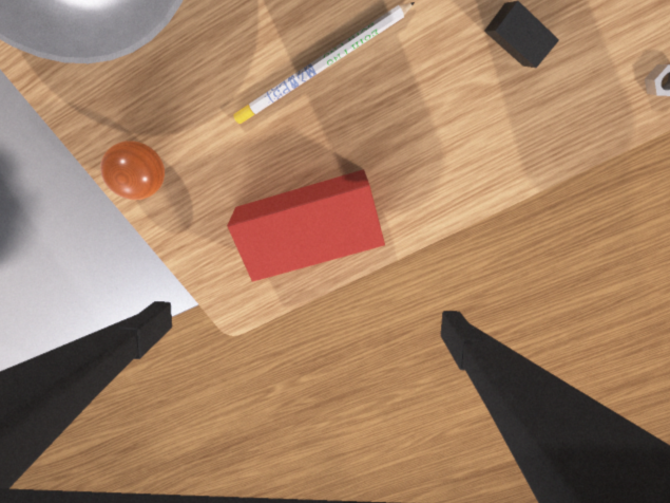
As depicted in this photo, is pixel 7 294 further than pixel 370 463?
No

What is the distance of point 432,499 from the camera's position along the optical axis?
1632 mm

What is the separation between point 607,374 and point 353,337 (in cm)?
85.0

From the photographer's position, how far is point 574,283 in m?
1.196

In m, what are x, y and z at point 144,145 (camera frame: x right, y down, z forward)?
(-0.129, -0.071, 0.282)

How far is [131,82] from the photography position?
28.1cm

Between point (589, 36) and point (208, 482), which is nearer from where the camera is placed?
point (589, 36)

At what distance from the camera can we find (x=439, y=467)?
60.85 inches

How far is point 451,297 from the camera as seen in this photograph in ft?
3.938

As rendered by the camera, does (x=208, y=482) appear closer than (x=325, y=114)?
No

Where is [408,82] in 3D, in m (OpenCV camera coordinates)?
(0.051, -0.116, 0.288)

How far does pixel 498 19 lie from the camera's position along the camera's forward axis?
0.863ft

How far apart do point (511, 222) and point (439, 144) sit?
88.0 cm

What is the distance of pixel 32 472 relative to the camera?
4.811 ft

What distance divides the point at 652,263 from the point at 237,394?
128.5 cm

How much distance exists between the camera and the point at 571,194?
107.1cm

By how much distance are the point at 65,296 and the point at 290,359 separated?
975mm
